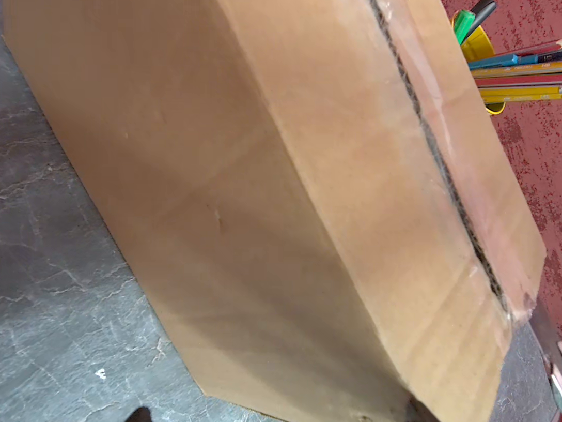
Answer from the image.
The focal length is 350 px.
closer to viewer the express box @ (243,157) vs pixel (488,274):
the express box @ (243,157)
viewer distance to pixel (324,91):
9 cm
camera range to pixel (172,392):
21 cm
pixel (19,388) z-depth:
17 cm
pixel (75,9) distance to camera:
12 cm
